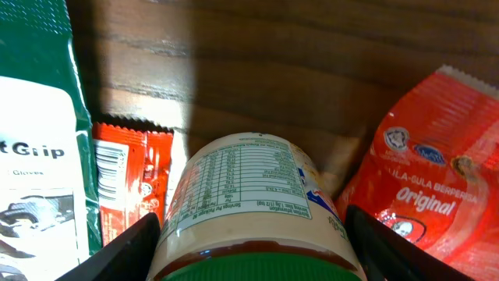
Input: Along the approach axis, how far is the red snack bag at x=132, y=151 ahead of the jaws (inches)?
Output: Estimated 1 inch.
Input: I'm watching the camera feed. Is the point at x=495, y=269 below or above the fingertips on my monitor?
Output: The point at x=495, y=269 appears below the fingertips in the image.
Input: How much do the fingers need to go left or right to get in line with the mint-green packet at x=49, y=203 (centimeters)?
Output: Close to 9 centimeters to the left.
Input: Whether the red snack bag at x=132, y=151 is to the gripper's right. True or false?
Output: False
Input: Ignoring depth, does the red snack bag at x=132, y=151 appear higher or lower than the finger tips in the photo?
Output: The red snack bag at x=132, y=151 is higher in the photo.
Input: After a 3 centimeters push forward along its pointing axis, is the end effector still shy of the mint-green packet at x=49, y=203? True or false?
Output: False
